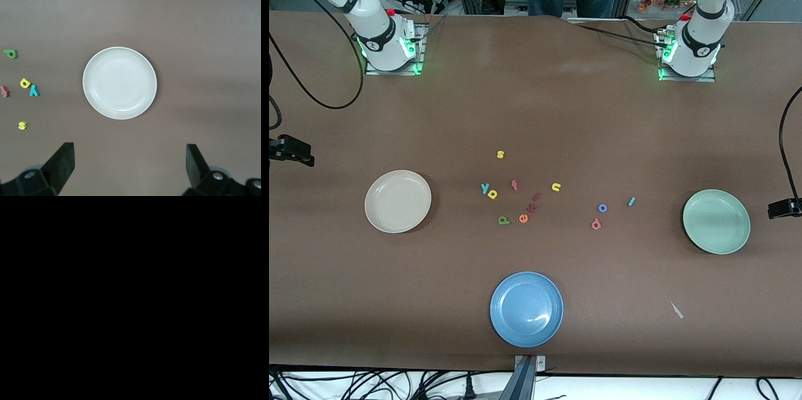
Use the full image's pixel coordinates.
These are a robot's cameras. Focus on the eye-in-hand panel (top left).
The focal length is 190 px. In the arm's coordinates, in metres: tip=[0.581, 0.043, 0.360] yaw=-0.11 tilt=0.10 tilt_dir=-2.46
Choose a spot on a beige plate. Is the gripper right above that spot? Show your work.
Beige plate: at (119, 83)
Where the gripper would land: (148, 76)
Offset right in the picture ≈ -0.080 m
Offset up in the picture ≈ -0.022 m
Picture right, in the arm's axes = (cos(yaw), sin(yaw)) = (cos(-0.11), sin(-0.11)) = (0.994, -0.110)
Picture up, in the arm's axes = (-sin(yaw), cos(yaw)) = (0.110, 0.994)
Move = offset right × picture right + offset up × picture up = -0.080 × (0.994, -0.110) + (-0.022) × (0.110, 0.994) = (-0.082, -0.013) m
Target = tip + move = (0.581, 0.043) + (-0.082, -0.013) = (0.499, 0.030) m
Length of the move = √((-0.082)² + (-0.013)²) = 0.083 m
Lined up (within 0.02 m)? 0.083 ≥ 0.02, so no
